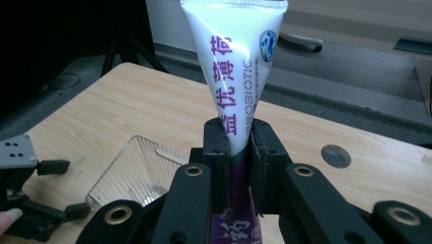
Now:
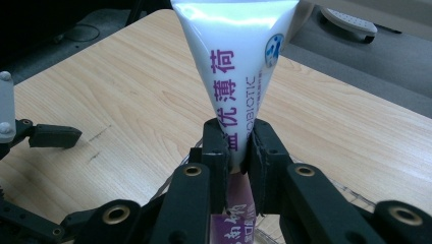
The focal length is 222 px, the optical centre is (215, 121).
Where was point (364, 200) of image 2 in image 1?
hidden
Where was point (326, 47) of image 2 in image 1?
[283, 60]
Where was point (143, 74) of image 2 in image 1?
[110, 114]
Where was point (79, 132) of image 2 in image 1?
[69, 162]
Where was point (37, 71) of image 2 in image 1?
[26, 121]
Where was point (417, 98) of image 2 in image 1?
[363, 92]
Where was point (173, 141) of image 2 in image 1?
[132, 155]
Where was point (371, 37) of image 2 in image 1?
[319, 46]
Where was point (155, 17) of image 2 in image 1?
[118, 71]
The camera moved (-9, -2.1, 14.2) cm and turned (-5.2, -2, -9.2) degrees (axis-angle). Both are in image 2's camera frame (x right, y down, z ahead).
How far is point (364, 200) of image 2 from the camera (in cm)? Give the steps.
In image 1: hidden, so can't triangulate
Depth ≈ 22.8 cm
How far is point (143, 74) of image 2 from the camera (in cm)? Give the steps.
In image 1: (110, 114)
Lens distortion: small
Without the rotation = (110, 114) rotated by (5.2, 2, 9.2) degrees = (122, 78)
Parallax in x = 122 − 143 = -21 px
Pixels from centre = 122 − 215 = -93 px
Depth = (focal length × move right − pixels from centre × move ahead) / parallax = (222 × (-9) − (-93) × 14.2) / (-21) = (-1998 − (-1320.6)) / (-21) = -677.4 / (-21) = 32.3 cm
